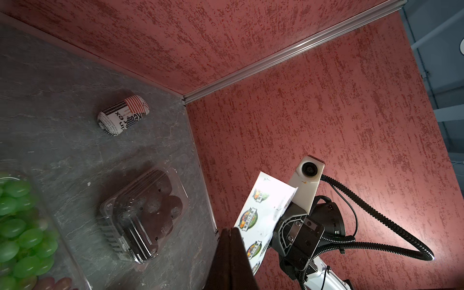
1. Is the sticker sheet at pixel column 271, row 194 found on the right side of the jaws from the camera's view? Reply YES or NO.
YES.
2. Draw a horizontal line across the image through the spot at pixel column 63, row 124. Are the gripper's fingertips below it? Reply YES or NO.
YES.
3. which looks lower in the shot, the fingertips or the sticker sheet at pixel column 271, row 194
The fingertips.
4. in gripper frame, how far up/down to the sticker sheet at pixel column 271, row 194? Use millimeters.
Down 25mm.
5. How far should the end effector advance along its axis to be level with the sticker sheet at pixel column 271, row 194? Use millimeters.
Approx. 58mm.
